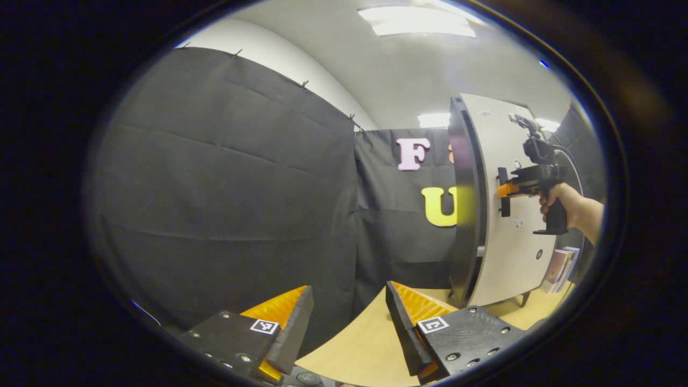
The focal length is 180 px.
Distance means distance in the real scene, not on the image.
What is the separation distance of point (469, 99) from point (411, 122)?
305.2 centimetres

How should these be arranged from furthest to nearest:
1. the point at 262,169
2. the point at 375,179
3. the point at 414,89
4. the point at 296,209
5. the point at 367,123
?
1. the point at 367,123
2. the point at 414,89
3. the point at 375,179
4. the point at 296,209
5. the point at 262,169

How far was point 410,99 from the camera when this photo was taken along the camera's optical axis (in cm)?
239.1

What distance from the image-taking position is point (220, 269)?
0.45 m

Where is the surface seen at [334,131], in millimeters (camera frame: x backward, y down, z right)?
(-1228, -549, -63)

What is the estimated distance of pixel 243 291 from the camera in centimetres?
49.4

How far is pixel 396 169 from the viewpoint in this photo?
131.8 cm

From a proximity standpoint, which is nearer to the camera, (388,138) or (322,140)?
(322,140)

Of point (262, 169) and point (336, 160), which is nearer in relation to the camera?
point (262, 169)

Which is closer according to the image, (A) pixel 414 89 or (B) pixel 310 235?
(B) pixel 310 235

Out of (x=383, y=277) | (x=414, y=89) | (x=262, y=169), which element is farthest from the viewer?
(x=414, y=89)

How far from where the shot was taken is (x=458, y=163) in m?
0.62

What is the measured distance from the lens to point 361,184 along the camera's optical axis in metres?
1.34

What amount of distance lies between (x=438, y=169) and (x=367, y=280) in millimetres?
1103

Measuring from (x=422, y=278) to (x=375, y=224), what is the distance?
555mm

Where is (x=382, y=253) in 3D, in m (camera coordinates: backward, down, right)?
(-1.096, 0.457, 0.272)

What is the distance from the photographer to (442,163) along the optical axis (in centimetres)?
119.5

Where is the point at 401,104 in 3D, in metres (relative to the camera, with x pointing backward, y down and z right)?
(-2.558, -1.852, 1.049)

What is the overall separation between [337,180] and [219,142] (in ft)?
2.62

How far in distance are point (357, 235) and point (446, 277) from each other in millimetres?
746

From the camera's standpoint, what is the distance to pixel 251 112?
63.3cm

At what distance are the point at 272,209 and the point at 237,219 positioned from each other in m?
0.18

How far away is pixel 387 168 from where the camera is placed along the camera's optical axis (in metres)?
1.34
